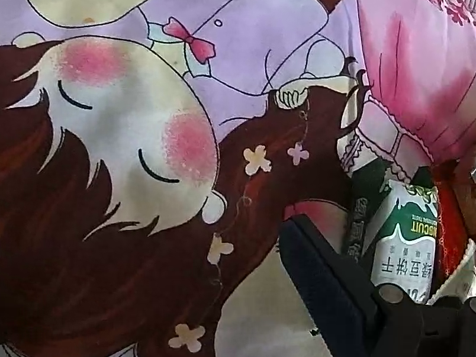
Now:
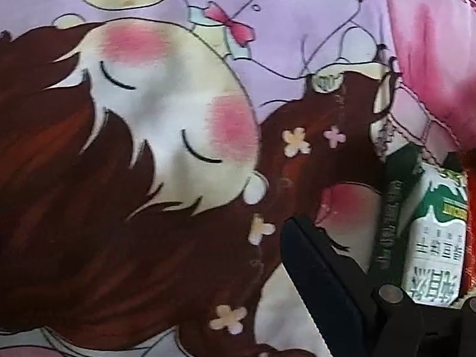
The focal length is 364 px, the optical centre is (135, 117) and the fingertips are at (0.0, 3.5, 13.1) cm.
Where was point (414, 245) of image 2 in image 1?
[380, 265]
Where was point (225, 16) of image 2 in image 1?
[186, 33]
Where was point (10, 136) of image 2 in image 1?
out of view
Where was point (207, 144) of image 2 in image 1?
[164, 163]
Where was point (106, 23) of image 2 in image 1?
[65, 41]
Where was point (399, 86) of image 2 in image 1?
[368, 99]
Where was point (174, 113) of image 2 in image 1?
[131, 133]
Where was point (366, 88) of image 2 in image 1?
[332, 103]
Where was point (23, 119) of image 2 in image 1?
out of view
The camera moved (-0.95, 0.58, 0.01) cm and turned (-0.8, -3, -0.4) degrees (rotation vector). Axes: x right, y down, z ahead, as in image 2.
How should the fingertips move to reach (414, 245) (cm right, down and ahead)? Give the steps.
In image 1: (380, 265)
Lens distortion: large, but it has little effect on this depth
Without the rotation = (380, 265) rotated by (0.8, 3, 0.4) degrees = (406, 266)
Parallax in y = 266 − 245 = 21 px
Pixels from centre = 266 − 117 = 149 px
Depth = (focal length × move down − pixels from centre × move ahead) / parallax = (364 × 0.58 − 149 × 0.01) / 21 = (211.12 − 1.49) / 21 = 209.63 / 21 = 10.0 cm
Right of the camera ≈ 10.4 cm
Down from the camera ≈ 4.8 cm
Offset = (right, down, depth) − fingertips = (10.4, 4.8, 10.0) − (0.0, 3.5, 13.1) = (10.4, 1.3, -3.1) cm
Between the fingers? no
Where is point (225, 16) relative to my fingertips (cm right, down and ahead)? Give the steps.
In image 1: (186, 33)
Lens distortion: too large to triangulate
Estimated depth ≈ 16.0 cm
Right of the camera ≈ 4.2 cm
Down from the camera ≈ -4.7 cm
Offset = (right, down, depth) − fingertips = (4.2, -4.7, 16.0) − (0.0, 3.5, 13.1) = (4.2, -8.2, 2.9) cm
Between the fingers? no
